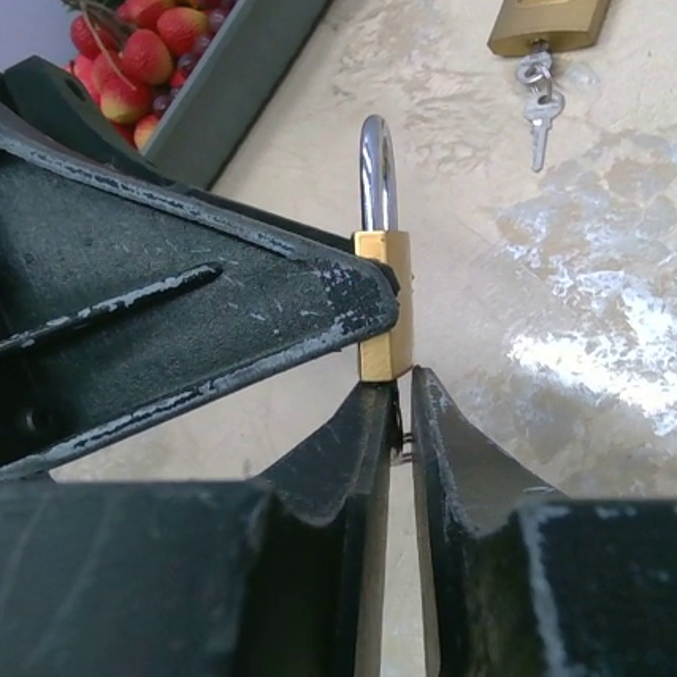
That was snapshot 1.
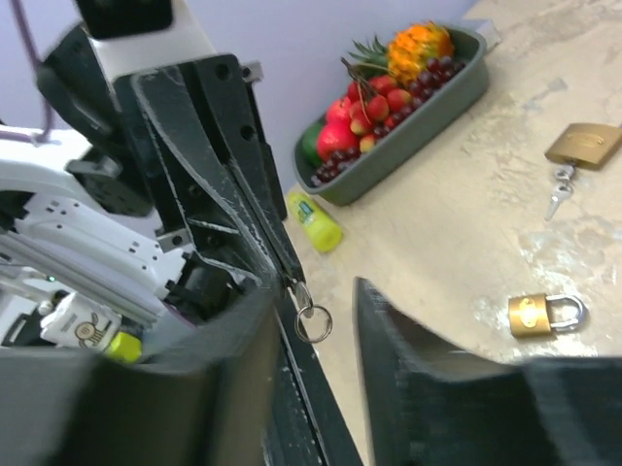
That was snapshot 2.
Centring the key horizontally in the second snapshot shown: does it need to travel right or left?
left
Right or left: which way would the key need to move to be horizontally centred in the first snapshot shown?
left
